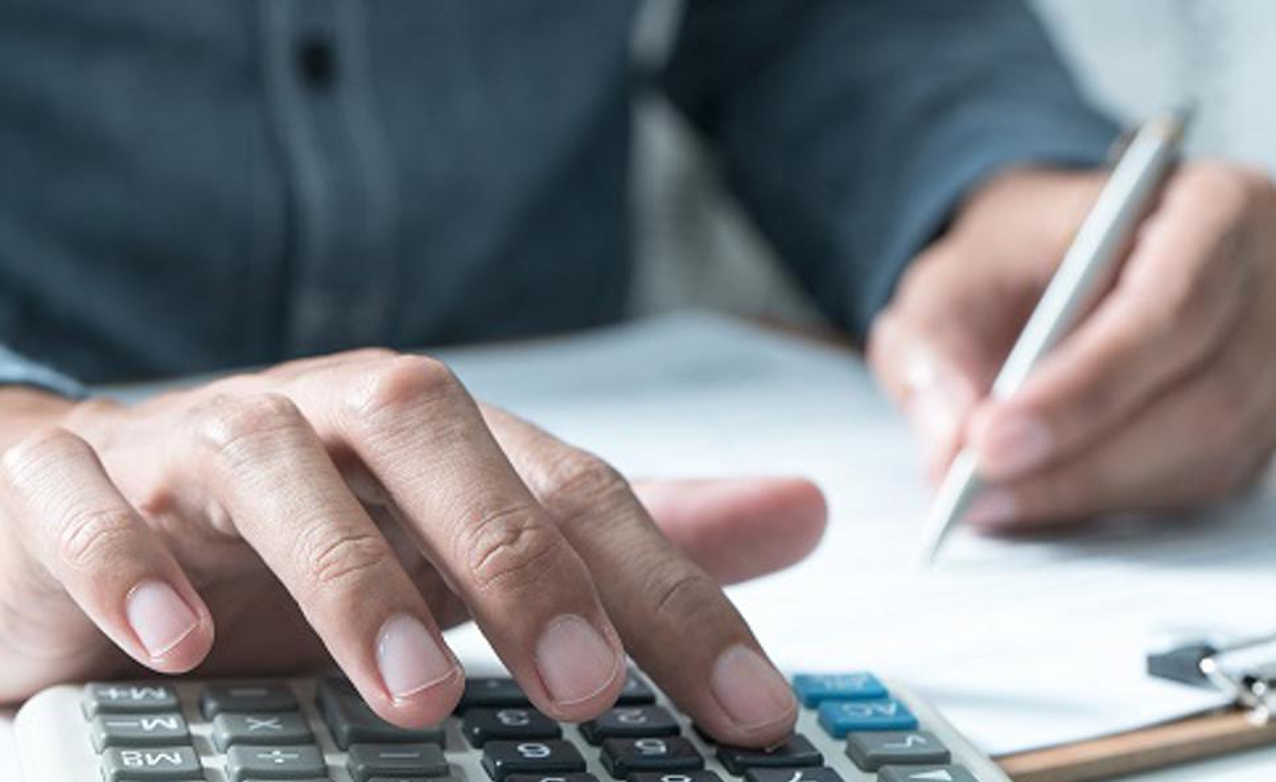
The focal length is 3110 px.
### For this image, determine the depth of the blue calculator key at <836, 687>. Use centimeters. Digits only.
54.2

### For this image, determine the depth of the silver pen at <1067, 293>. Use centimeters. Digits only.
69.5

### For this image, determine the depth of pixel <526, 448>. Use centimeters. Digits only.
55.0

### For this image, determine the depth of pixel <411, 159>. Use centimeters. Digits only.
87.4

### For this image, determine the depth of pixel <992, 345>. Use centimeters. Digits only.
73.2

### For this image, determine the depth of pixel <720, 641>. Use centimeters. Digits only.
52.3

